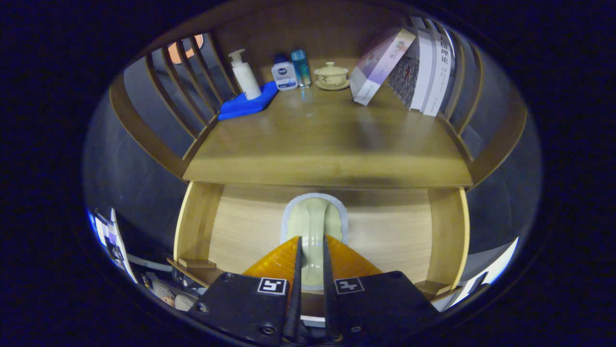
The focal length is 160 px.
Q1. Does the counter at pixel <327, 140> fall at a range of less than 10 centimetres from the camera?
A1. no

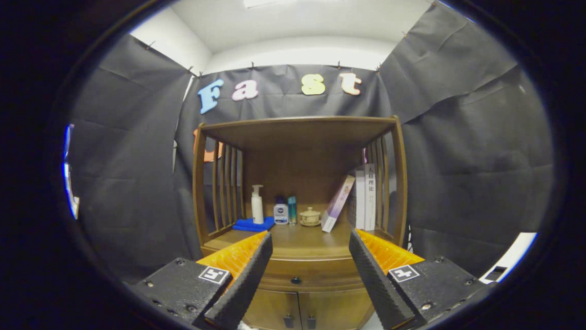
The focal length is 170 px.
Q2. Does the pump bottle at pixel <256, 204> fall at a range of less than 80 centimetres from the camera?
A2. yes

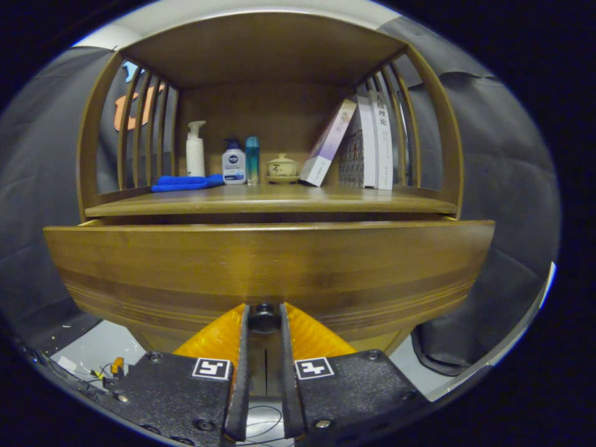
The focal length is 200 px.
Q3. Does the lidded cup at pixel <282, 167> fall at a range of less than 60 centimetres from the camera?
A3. yes

